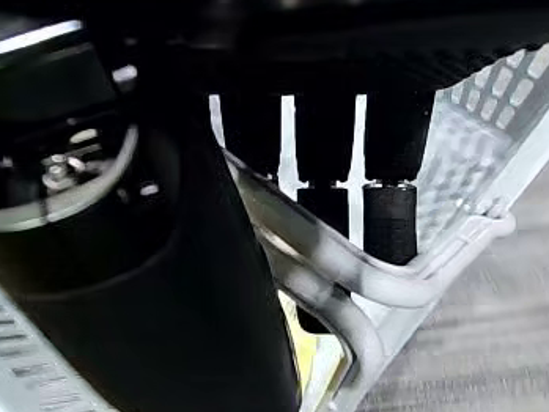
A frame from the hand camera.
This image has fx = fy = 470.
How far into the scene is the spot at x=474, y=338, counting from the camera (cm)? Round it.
approx. 55 cm
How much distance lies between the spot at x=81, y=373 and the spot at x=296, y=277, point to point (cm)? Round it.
approx. 5 cm
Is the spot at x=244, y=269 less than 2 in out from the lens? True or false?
false
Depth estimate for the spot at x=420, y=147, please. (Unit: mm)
approx. 130 mm
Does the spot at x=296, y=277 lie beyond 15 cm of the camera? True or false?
false
